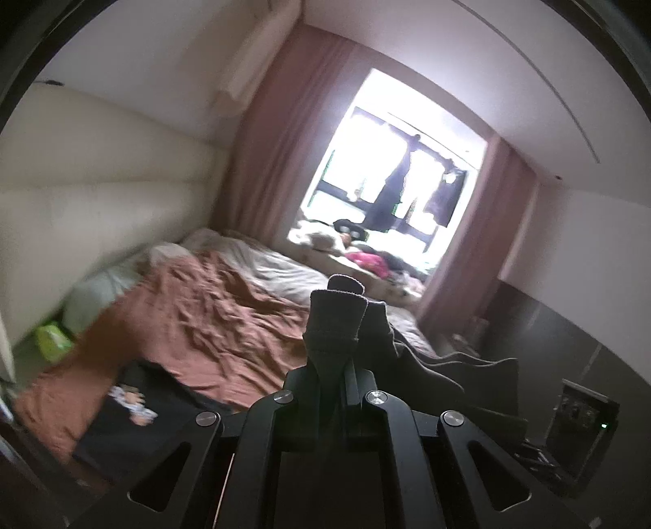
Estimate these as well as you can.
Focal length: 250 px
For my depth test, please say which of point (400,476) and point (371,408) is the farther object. point (371,408)
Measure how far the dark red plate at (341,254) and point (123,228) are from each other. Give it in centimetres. Dark red plate not visible.
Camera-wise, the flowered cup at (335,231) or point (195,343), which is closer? No flowered cup in this image.
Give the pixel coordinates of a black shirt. (134,423)
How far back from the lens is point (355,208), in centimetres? 217.5
